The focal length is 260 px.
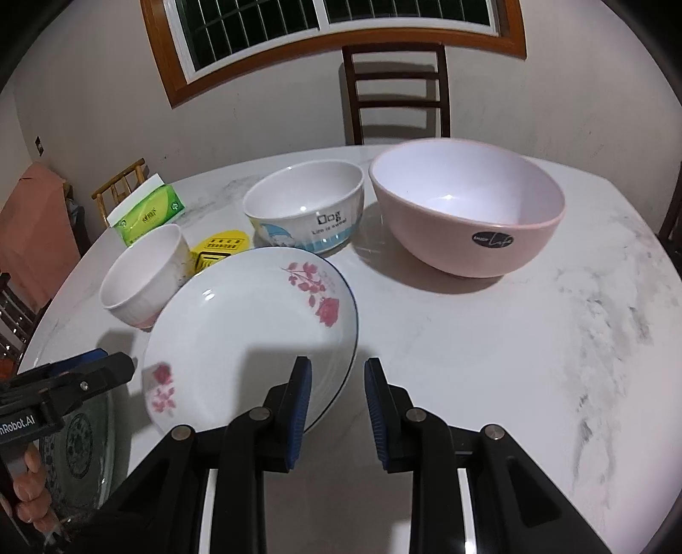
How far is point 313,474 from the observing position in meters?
0.124

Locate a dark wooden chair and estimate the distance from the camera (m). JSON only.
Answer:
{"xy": [396, 89], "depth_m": 0.735}

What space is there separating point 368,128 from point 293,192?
0.843m

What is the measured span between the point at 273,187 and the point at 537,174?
0.254 m

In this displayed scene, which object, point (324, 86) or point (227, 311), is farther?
point (324, 86)

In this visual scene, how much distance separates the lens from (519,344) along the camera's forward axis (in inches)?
5.87

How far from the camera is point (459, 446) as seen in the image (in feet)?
0.213

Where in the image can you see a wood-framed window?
(324, 25)

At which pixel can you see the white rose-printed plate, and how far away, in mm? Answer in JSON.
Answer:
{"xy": [251, 336], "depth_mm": 197}

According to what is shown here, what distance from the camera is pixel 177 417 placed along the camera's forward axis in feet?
0.466

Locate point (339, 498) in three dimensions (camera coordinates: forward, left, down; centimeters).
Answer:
(11.3, -0.2, 11.2)

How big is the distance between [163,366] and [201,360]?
34 millimetres

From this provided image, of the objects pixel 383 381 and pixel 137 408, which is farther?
pixel 137 408

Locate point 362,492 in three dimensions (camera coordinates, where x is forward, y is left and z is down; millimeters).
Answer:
(113, -14, 108)

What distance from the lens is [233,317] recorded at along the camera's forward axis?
21.2 centimetres

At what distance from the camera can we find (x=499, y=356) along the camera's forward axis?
148mm

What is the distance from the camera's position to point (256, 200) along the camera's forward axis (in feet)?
0.781

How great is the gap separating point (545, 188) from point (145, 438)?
376mm

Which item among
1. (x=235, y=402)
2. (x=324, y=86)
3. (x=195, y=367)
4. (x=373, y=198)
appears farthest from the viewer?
(x=324, y=86)

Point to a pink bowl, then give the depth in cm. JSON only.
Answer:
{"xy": [466, 205], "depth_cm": 22.1}

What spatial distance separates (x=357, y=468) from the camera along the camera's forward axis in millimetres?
123

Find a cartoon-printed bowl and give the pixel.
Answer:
[305,209]
